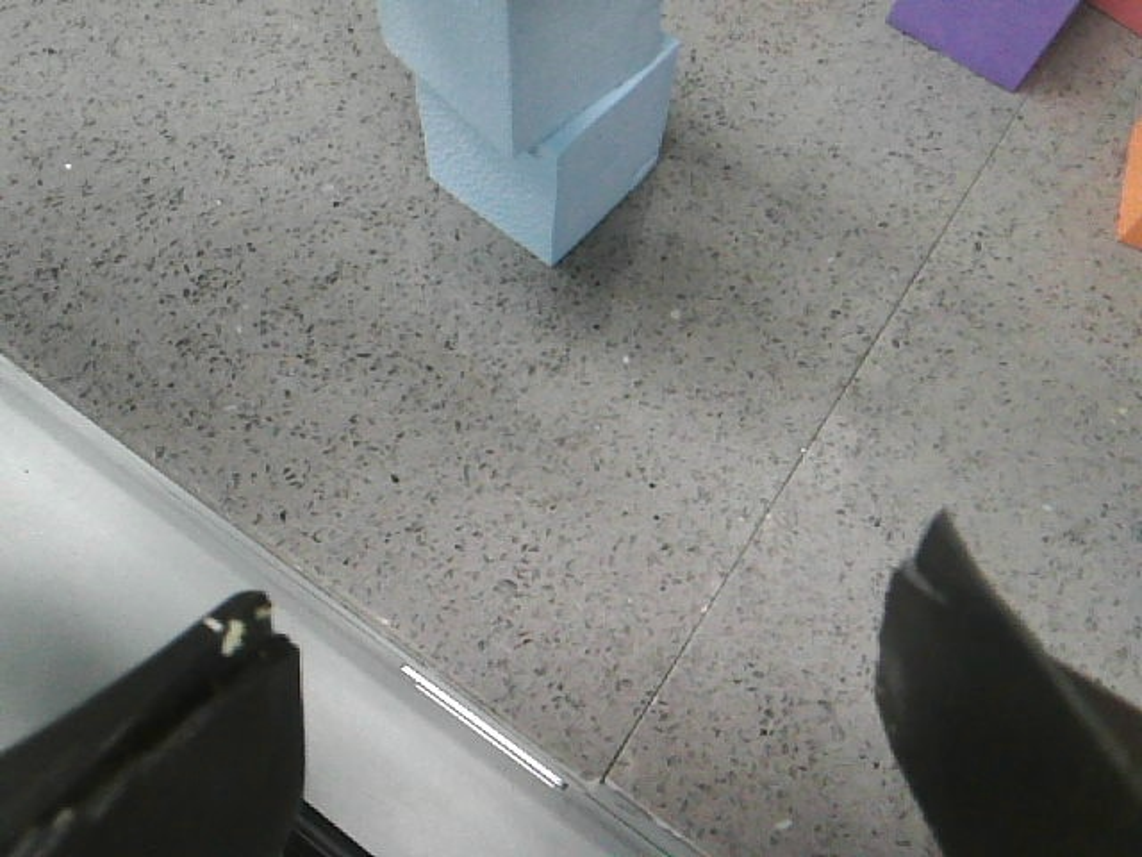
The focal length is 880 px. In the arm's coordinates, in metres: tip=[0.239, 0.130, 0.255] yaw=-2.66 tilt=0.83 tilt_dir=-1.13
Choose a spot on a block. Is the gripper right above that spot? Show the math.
Block: at (545, 195)
Where the gripper would land: (563, 761)
Offset right in the image ≈ -0.005 m
Offset up in the image ≈ 0.161 m
Image right, in the arm's axes = (cos(yaw), sin(yaw)) = (cos(-2.66), sin(-2.66)) = (-0.886, -0.463)
Image up, in the arm's axes = (-sin(yaw), cos(yaw)) = (0.463, -0.886)
Move = offset right × image right + offset up × image up = -0.005 × (-0.886, -0.463) + 0.161 × (0.463, -0.886) = (0.079, -0.140) m
Goal = tip + move = (0.239, 0.130) + (0.079, -0.140) = (0.318, -0.010) m
Distance to move = √(0.079² + (-0.140)²) = 0.161 m
Lined up (within 0.02 m)? 0.161 ≥ 0.02, so no
